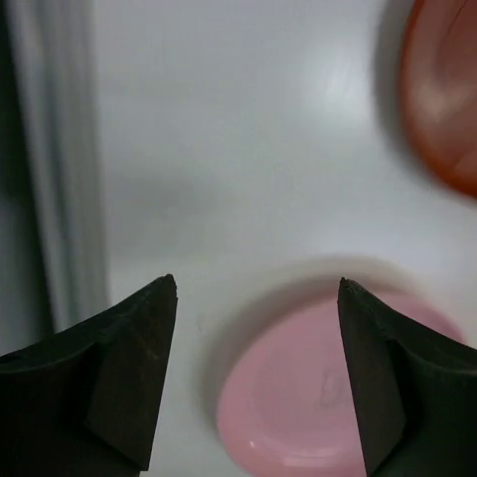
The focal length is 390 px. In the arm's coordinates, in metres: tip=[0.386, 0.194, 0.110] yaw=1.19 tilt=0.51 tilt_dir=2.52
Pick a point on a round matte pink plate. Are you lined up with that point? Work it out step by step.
Round matte pink plate: at (287, 424)
Where the gripper would land: (243, 209)
Gap right in the picture: about 0.029 m
Gap up in the picture: about -0.194 m
Picture right, in the arm's axes = (cos(yaw), sin(yaw)) = (cos(1.19), sin(1.19)) = (0.372, 0.928)
Picture up, in the arm's axes = (-sin(yaw), cos(yaw)) = (-0.928, 0.372)
Move = gap right * picture right + gap up * picture up = 0.029 * (0.372, 0.928) + (-0.194) * (-0.928, 0.372) = (0.191, -0.045) m
Target = tip + move = (0.386, 0.194) + (0.191, -0.045) = (0.577, 0.149) m
Length of the move = sqrt(0.191^2 + (-0.045)^2) = 0.196 m
Lined up (within 0.02 m)? 0.196 >= 0.02, so no
